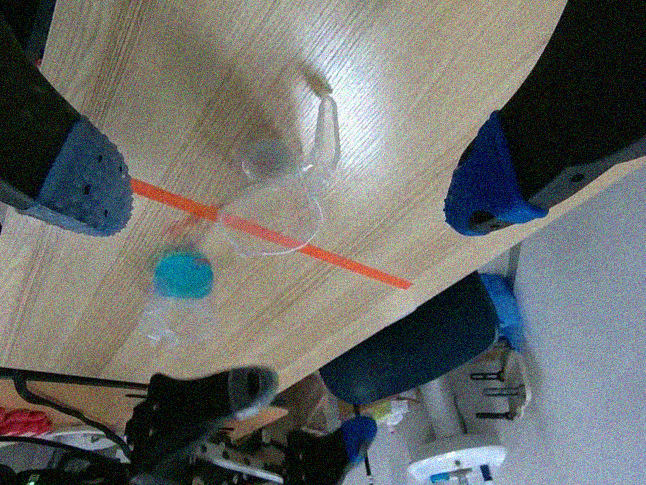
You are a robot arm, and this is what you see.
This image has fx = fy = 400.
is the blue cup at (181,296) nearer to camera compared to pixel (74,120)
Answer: No.
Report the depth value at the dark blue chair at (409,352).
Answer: Roughly 0.799 m.
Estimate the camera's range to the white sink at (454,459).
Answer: Roughly 2.302 m.
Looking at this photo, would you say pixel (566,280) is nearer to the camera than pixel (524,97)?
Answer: No.
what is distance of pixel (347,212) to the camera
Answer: Roughly 0.490 m.
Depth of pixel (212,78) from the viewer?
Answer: Roughly 0.337 m.
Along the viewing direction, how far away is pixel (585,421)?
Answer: Roughly 1.618 m.
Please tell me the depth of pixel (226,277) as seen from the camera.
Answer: Roughly 0.565 m.
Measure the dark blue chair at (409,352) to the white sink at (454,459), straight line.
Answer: Roughly 1.948 m.
